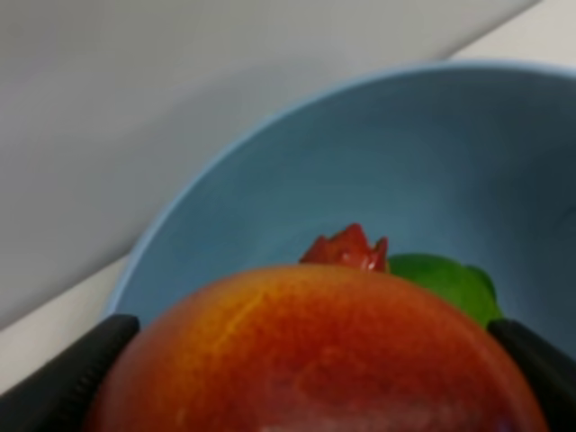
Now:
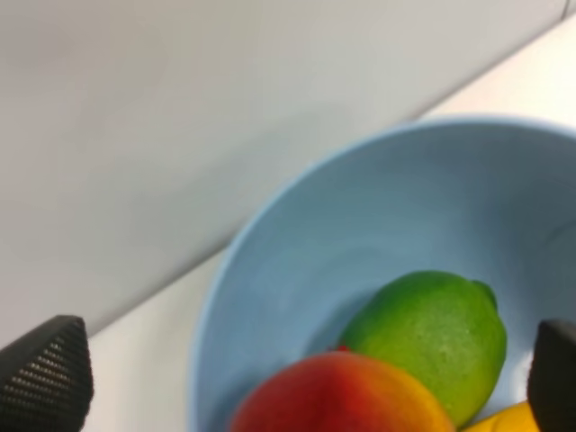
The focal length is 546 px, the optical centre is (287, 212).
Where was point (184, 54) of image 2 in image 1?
out of view
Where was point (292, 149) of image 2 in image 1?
[259, 112]
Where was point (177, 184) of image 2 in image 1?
[118, 145]
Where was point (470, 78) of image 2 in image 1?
[464, 42]
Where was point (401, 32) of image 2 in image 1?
out of view
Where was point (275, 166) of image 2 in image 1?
[240, 132]
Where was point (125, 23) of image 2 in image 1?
out of view
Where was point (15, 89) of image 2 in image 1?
out of view
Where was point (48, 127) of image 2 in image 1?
out of view
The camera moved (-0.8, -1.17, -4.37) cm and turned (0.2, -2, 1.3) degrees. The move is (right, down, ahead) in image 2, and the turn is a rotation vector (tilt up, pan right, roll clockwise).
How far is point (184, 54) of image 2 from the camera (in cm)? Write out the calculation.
Same point in image 1: out of view, so can't triangulate
Depth by eye ≈ 22.0 cm
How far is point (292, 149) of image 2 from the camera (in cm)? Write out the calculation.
Same point in image 1: (259, 112)
Lens distortion: small
With the camera's turn undone = (259, 112) rotated by (-0.2, 2, -1.3) degrees = (276, 115)
Disparity in y = 115 − 149 = -34 px
Pixels from centre = 115 − 212 = -97 px
Depth = (focal length × move down − pixels from centre × move ahead) / disparity = (546 × (-1.17) − (-97) × (-4.37)) / (-34) = (-638.82 − 423.89) / (-34) = -1062.71 / (-34) = 31.3 cm
